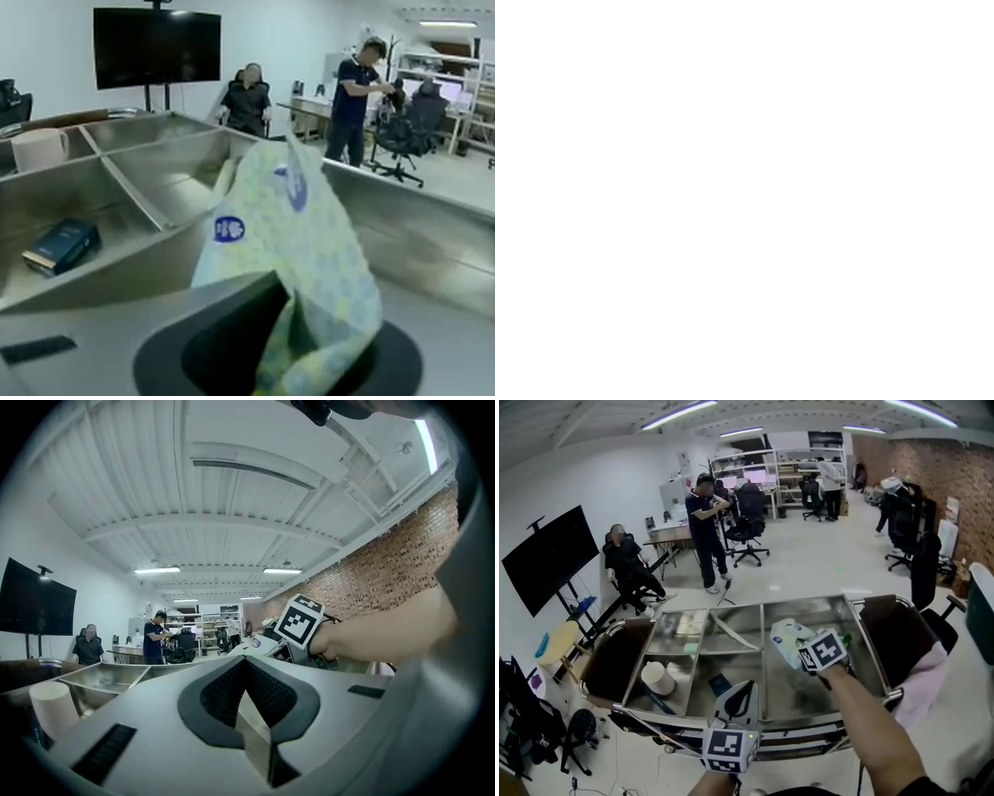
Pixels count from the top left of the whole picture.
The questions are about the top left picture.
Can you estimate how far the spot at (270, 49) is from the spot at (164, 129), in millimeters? 2980mm
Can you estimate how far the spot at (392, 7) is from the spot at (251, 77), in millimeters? 3800mm
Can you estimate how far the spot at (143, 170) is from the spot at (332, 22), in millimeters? 4113mm
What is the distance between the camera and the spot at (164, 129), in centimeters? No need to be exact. 61cm
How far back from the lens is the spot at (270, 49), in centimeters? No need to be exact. 289cm
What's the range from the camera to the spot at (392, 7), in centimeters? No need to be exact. 335cm
